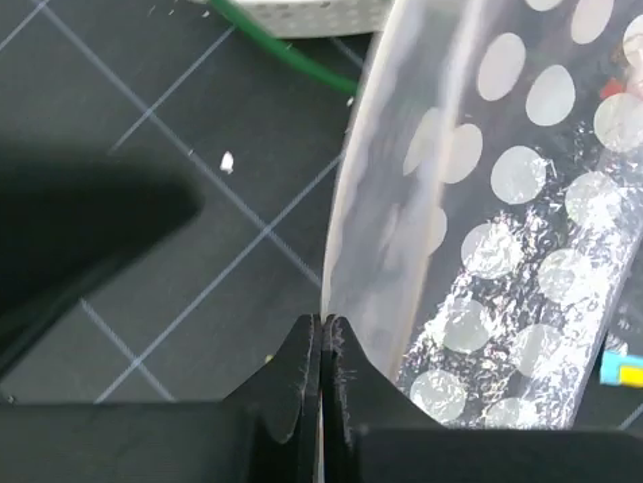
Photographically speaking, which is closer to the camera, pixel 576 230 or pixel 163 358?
pixel 576 230

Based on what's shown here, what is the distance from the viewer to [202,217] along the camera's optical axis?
0.310m

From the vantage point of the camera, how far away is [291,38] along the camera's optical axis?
317 mm

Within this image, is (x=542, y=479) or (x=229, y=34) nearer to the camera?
(x=542, y=479)

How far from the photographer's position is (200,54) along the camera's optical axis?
324 millimetres

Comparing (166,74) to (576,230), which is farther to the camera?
(166,74)

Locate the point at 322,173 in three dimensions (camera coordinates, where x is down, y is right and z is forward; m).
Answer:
(-0.039, 0.001, 0.305)

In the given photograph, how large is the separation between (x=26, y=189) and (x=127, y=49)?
297mm

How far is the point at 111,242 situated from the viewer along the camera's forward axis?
3.28 inches

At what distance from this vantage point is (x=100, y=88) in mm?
328

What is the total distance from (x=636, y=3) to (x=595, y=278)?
0.150m

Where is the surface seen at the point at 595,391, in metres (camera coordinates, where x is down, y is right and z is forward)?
(0.080, 0.145, 0.272)

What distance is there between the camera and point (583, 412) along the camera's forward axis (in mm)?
271

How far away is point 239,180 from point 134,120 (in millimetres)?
76

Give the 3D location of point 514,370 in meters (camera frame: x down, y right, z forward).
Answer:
(0.068, 0.102, 0.274)

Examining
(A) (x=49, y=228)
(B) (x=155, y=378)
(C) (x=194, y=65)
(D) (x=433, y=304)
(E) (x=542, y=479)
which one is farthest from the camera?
(C) (x=194, y=65)

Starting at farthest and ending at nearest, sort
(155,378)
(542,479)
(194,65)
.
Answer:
(194,65)
(155,378)
(542,479)

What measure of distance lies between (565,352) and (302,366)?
217 mm

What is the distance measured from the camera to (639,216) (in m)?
0.278

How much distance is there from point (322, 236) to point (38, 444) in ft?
0.879

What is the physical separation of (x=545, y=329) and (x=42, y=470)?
11.00 inches

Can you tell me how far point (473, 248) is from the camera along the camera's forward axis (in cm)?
27.6

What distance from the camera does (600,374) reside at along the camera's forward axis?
27.1 cm
